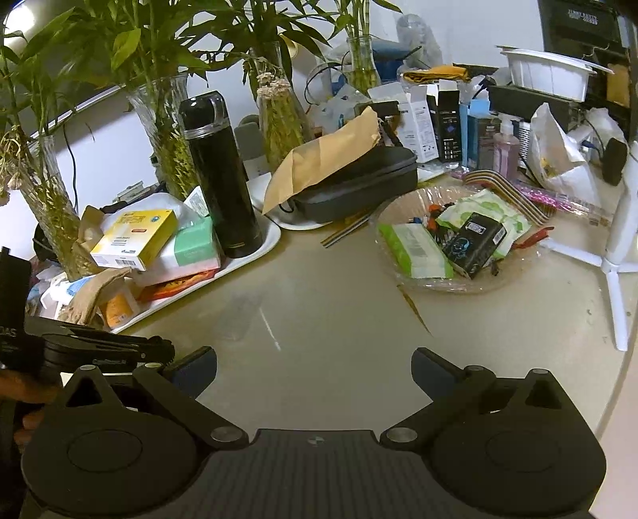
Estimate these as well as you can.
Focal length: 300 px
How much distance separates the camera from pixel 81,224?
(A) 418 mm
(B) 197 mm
A
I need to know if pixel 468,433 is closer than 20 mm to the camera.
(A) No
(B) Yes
A
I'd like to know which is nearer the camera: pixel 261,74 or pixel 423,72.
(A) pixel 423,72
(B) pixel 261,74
B
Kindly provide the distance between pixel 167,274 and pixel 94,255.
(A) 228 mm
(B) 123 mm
B
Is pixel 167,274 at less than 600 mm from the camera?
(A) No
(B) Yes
B
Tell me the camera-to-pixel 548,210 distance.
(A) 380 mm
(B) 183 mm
A
